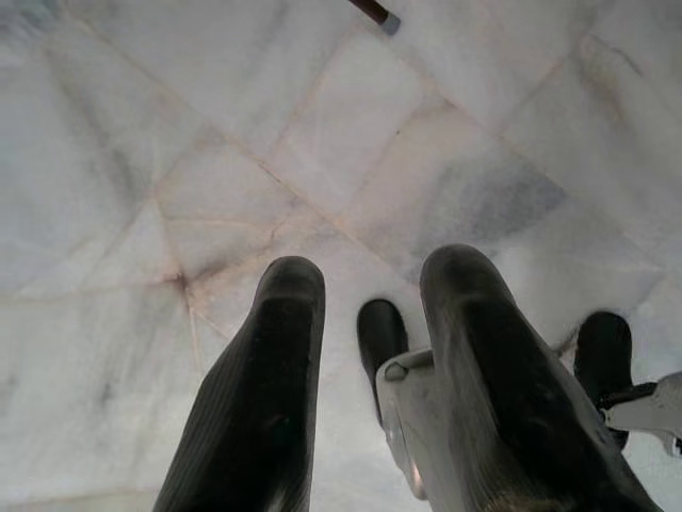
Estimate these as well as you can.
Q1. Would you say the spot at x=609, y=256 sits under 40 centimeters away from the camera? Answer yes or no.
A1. No

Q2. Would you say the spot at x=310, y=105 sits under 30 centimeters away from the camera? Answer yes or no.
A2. No

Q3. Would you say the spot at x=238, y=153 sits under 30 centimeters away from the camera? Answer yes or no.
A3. No

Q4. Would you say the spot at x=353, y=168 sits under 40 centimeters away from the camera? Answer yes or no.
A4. No

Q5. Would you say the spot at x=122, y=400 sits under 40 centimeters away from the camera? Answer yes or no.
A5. No

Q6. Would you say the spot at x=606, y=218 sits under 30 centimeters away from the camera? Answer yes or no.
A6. No

